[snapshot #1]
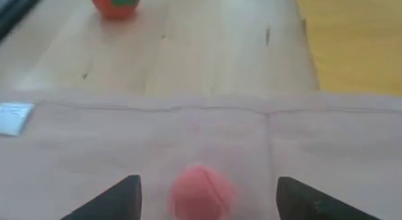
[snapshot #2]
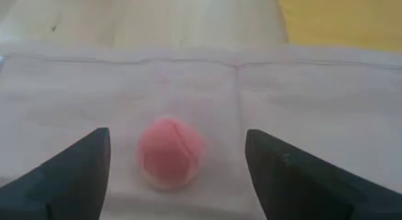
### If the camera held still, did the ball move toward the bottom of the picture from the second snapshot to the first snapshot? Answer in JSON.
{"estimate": "yes"}

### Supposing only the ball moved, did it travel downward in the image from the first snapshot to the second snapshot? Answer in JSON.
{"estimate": "no"}

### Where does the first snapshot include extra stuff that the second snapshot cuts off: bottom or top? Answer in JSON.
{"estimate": "top"}

